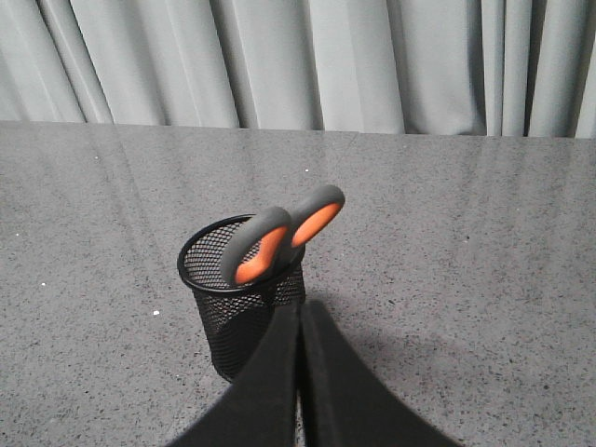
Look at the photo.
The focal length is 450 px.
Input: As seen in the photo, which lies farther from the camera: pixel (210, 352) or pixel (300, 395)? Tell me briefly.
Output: Pixel (210, 352).
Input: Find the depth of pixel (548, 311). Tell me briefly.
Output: That's 36.6cm.
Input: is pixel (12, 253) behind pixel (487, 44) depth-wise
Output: No
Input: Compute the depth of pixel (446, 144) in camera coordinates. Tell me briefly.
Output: 64.1cm or so.
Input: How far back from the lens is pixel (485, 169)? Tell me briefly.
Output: The depth is 57.1cm.
